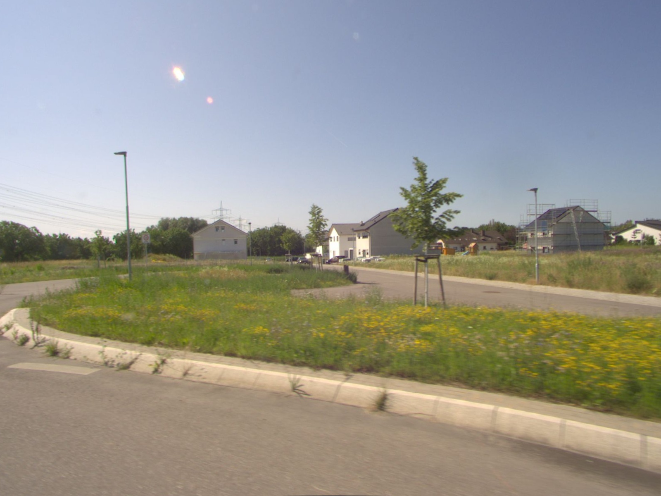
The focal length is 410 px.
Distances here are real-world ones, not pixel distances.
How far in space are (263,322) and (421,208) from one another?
572 centimetres

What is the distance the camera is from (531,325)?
5600mm

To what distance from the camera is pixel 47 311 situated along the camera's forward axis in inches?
329

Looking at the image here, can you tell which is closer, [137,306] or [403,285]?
[137,306]

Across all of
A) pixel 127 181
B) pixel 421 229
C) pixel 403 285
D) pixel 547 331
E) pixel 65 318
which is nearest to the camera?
pixel 547 331

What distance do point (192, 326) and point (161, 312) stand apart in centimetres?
63

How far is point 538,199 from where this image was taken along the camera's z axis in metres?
22.0

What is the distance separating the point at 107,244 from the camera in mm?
43247

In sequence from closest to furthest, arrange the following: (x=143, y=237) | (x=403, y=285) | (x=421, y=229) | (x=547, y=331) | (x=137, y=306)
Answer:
(x=547, y=331)
(x=137, y=306)
(x=421, y=229)
(x=403, y=285)
(x=143, y=237)

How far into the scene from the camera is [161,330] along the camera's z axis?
254 inches

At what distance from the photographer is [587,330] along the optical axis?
5121 millimetres

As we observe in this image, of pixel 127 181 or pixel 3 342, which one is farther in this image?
pixel 127 181

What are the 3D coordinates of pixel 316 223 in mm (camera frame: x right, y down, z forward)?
(-889, -1483, 25744)

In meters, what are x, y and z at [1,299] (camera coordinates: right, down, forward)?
(-12.63, 1.90, 15.61)

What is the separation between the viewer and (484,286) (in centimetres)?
2305

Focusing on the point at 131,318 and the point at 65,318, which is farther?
the point at 65,318

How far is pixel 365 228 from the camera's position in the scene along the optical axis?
68.9m

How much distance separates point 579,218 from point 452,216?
251 ft

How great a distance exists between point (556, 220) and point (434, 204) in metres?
71.6

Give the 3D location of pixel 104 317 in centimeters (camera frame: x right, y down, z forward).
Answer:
(-406, 120, 729)

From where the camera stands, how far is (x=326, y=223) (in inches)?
1005

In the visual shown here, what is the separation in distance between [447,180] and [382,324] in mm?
6330

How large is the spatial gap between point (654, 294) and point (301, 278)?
16.0m
